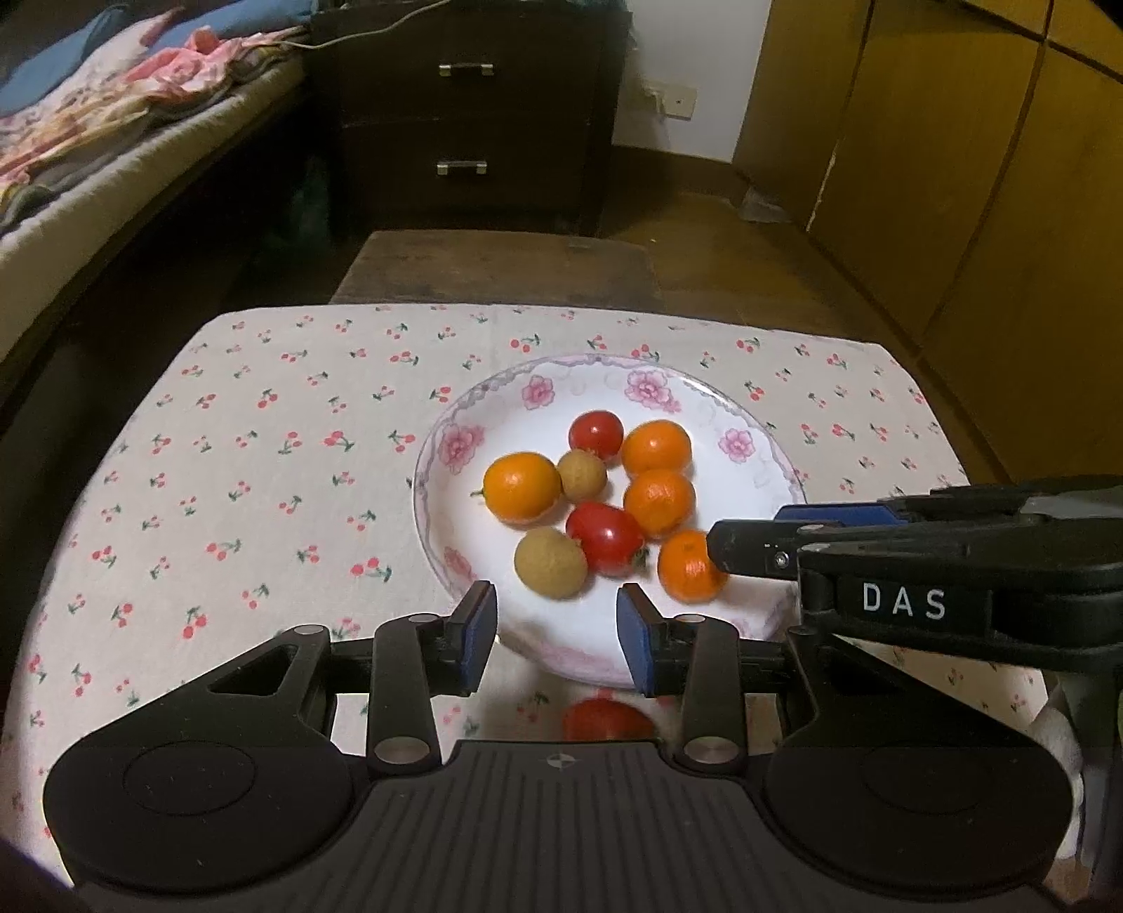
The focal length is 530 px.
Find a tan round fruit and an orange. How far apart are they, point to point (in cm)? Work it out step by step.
Tan round fruit: at (552, 565), depth ≈ 21.7 cm
Orange: at (688, 575), depth ≈ 21.9 cm
Gap across the image ≈ 5.9 cm
Depth gap = 21.9 - 21.7 = 0.2 cm
Total distance = √(gap across the image² + depth gap²) = √(5.9² + 0.2²) = 5.9 cm
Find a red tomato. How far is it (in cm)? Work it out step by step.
Pixel: (610, 537)
Edges: (585, 502), (631, 572)
Size in pixels = √((631 - 585)² + (572 - 502)²) = 84 px
True size ≈ 3.8 cm
Depth = focal length × true size / size in pixels = 530 × 3.8 / 84 = 24.0 cm
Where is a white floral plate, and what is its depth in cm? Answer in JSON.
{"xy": [524, 407], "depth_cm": 28.7}
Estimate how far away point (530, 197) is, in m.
0.941
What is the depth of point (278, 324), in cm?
34.6
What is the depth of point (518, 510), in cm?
23.7
